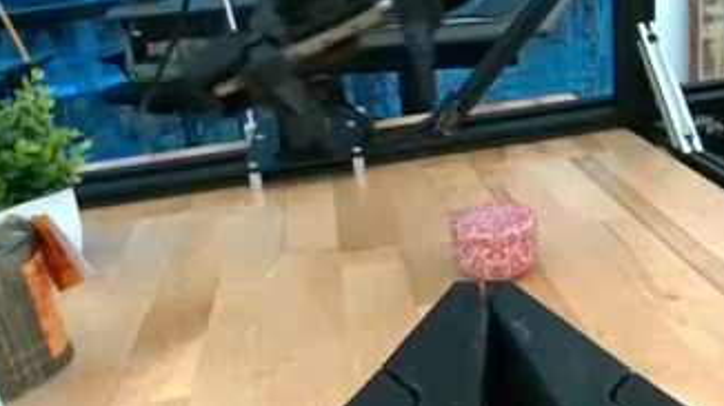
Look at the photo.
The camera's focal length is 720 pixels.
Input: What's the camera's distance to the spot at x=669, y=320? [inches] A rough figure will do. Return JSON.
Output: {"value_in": 17}
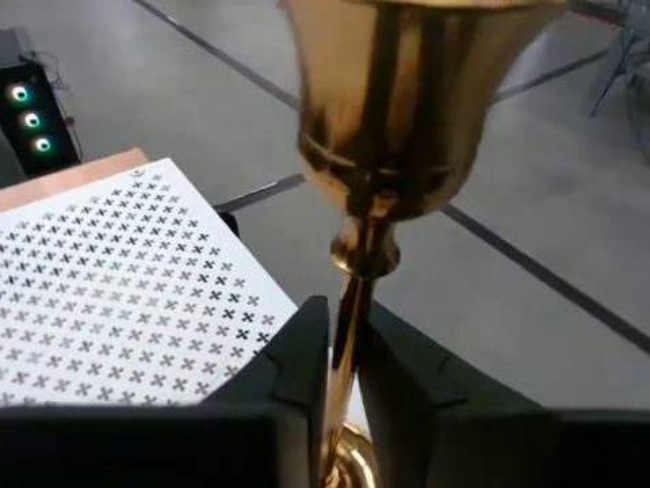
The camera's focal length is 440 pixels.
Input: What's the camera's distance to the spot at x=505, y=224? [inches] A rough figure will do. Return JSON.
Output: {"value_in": 75}
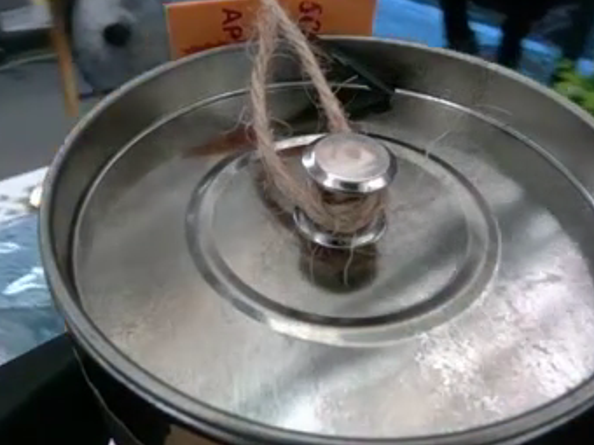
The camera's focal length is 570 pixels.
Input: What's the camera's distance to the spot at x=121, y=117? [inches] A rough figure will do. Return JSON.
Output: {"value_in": 4}
